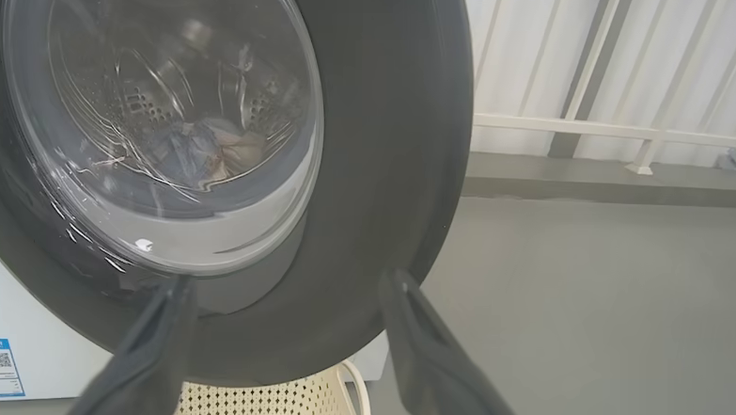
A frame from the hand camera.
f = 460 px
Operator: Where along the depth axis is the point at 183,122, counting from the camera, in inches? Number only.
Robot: 18.0
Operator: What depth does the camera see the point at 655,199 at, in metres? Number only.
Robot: 1.626
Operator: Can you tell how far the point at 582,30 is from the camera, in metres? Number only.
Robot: 1.489
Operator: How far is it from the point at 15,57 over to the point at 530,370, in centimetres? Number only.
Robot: 81.4
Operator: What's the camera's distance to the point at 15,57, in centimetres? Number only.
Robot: 34.5
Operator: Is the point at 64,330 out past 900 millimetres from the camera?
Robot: no
